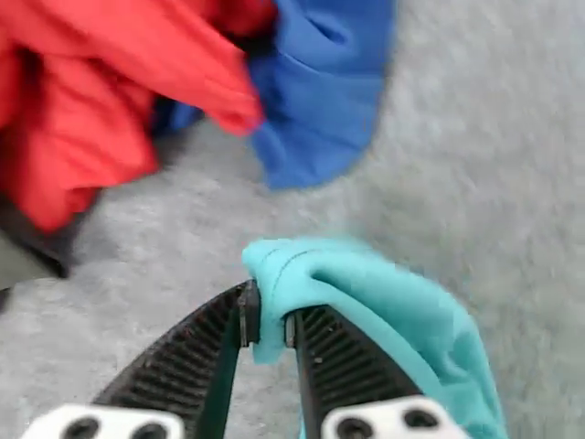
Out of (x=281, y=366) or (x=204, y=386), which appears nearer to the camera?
(x=204, y=386)

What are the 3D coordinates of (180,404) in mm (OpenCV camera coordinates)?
(-20, 36, 80)

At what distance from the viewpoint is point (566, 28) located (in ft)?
0.769

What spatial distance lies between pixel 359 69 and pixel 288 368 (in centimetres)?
16.7

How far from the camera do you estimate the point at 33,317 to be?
235 millimetres

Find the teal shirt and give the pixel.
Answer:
[366,303]

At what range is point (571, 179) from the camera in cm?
24.1

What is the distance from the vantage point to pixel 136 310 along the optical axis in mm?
237

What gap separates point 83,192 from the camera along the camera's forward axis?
0.226 metres

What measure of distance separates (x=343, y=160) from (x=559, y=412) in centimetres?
20.4

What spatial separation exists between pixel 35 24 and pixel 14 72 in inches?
1.68

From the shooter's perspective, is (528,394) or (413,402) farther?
(528,394)

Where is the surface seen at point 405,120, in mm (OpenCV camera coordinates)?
(69, -54, 235)

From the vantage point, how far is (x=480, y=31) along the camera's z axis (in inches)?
9.17

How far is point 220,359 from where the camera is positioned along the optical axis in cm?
9.6

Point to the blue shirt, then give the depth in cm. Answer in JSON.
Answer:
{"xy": [320, 82], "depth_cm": 18.6}

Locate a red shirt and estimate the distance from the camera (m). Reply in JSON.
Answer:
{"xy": [101, 101], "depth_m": 0.204}

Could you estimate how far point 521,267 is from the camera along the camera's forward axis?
244 millimetres

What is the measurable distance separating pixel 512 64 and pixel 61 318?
0.958 feet
